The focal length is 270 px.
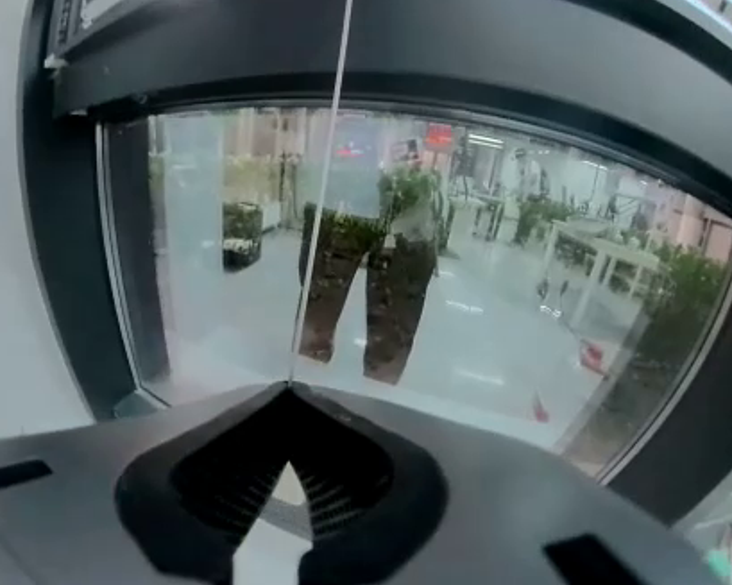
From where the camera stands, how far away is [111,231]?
1.057 feet

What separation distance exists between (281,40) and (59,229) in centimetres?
42.6

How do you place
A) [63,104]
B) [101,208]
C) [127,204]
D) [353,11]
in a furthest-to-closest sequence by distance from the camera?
[127,204], [101,208], [63,104], [353,11]

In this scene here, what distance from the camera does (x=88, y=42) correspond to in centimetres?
10.9

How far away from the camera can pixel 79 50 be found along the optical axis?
4.48 inches

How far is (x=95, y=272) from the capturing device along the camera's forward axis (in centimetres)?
31.5

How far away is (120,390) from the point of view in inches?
16.91

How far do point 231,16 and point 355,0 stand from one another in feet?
0.290

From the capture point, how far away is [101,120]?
0.730 ft

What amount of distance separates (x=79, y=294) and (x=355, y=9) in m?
0.541

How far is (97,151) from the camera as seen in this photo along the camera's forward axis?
0.803 ft

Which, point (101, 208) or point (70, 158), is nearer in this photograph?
point (70, 158)

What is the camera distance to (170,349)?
1.750 ft

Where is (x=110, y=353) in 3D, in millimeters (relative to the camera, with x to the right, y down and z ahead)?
(-491, 145, 386)

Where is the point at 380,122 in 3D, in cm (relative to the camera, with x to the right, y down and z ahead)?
(2.5, -19.2, 27.7)

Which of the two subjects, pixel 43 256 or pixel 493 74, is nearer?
pixel 493 74

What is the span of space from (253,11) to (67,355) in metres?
0.585
